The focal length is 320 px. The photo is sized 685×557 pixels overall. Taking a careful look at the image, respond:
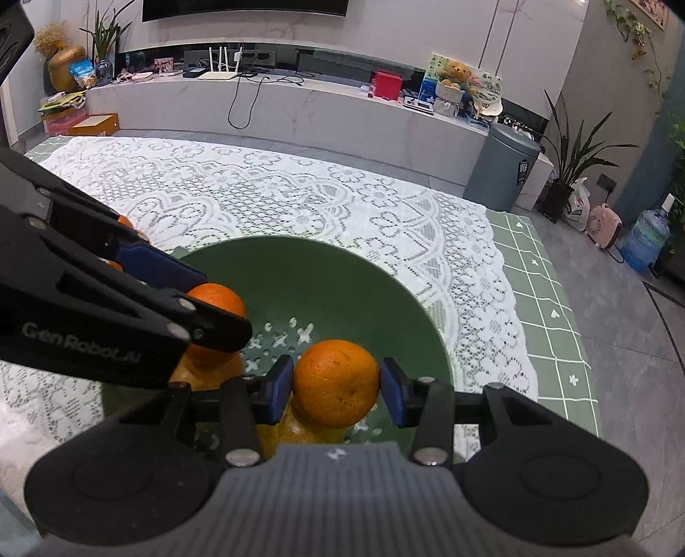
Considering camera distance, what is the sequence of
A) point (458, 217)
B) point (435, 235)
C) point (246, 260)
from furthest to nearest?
point (458, 217) > point (435, 235) > point (246, 260)

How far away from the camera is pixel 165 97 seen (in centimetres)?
135.7

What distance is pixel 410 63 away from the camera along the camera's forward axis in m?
1.331

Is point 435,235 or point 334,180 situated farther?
point 334,180

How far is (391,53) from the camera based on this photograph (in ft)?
4.288

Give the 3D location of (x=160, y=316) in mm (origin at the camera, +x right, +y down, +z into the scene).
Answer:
(-50, 8, 82)

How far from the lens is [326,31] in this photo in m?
1.261

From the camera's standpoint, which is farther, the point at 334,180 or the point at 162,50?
the point at 162,50

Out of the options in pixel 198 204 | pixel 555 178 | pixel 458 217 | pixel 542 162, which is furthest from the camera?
pixel 555 178

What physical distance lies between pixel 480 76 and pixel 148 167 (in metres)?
1.606

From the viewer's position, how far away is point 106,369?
63 millimetres

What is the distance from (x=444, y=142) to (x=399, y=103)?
0.285 metres

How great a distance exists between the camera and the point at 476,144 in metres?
1.332

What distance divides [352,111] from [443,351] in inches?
57.09

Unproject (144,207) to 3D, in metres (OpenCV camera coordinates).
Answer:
(-0.255, -0.108, 0.360)

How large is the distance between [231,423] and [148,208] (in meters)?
0.392

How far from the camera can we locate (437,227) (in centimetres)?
42.7

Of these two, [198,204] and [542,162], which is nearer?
[198,204]

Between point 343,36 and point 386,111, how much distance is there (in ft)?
1.681

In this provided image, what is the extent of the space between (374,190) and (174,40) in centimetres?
190.7

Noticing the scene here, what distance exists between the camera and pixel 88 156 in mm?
450

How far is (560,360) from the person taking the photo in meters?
0.298

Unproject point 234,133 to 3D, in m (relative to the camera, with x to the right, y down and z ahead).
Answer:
(-0.544, -0.816, 1.491)
